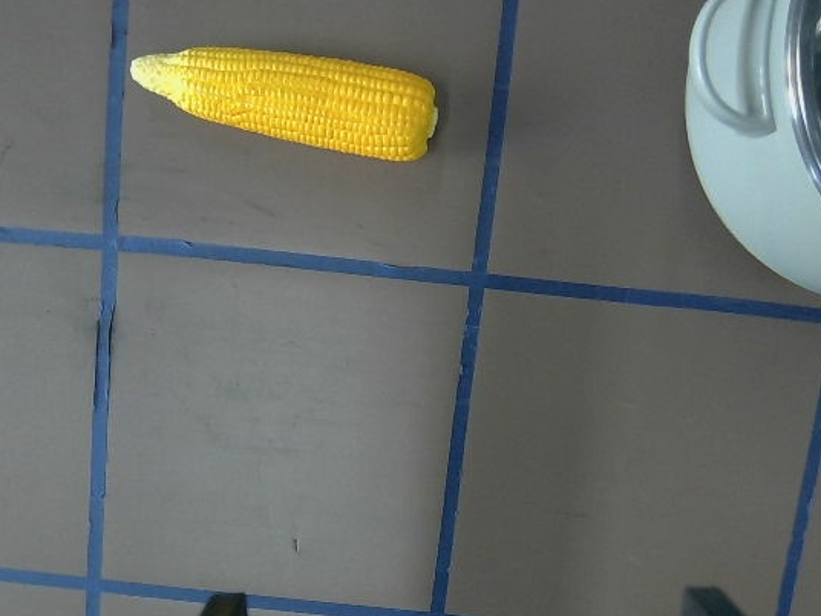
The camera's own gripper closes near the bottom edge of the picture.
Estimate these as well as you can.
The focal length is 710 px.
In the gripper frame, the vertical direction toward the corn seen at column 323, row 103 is up.
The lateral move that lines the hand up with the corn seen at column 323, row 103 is 6 cm to the left.
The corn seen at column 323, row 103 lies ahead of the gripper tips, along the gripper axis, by 26 cm.
